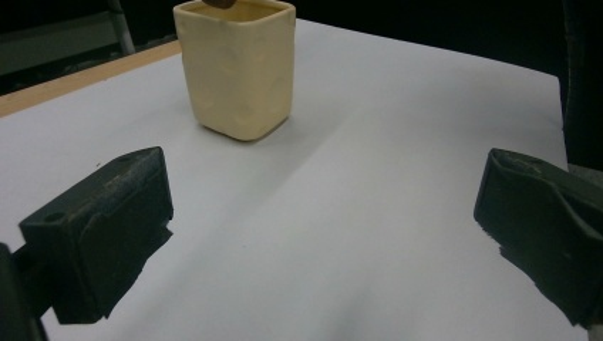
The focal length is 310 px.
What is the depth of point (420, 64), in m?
0.47
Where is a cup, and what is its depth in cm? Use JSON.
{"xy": [238, 43], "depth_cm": 23.2}
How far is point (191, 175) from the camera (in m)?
0.26
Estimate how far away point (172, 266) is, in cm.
19.5
